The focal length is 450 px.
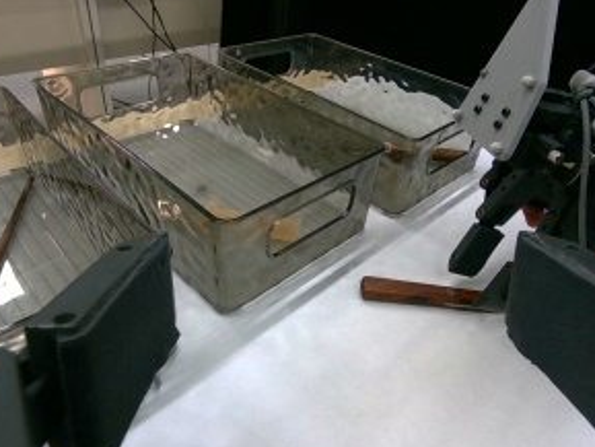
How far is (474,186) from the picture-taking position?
1.459 feet

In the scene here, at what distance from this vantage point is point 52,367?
0.218 feet

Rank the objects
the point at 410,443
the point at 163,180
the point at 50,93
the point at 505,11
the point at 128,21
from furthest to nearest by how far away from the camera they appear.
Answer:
1. the point at 128,21
2. the point at 505,11
3. the point at 50,93
4. the point at 163,180
5. the point at 410,443

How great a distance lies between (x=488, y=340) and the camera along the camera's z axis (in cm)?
28.8

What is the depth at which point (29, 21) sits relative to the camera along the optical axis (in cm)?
119.6

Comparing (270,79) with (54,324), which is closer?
(54,324)

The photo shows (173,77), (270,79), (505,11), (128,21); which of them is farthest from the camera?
(128,21)

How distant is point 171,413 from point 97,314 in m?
0.187

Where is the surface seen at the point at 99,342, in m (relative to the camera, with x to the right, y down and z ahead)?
(-0.031, 0.018, 0.069)

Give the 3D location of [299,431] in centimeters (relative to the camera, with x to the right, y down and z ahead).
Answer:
(0.1, 10.8, 23.1)

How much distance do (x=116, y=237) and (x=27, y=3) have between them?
4.018 feet

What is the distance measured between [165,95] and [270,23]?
3.080ft

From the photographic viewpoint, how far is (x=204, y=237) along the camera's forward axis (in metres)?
0.260

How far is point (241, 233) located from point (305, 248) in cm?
7.2

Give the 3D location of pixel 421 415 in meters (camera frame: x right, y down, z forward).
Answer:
(0.068, 0.105, 0.243)

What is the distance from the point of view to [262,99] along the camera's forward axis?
409 millimetres

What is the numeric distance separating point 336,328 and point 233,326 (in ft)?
0.215

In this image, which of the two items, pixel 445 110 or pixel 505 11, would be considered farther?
pixel 505 11

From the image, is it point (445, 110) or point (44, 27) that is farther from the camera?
point (44, 27)

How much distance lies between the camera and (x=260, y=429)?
0.230m

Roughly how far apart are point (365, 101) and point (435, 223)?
220 mm

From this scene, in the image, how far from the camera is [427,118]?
491 mm

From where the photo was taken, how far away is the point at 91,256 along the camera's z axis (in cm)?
31.7
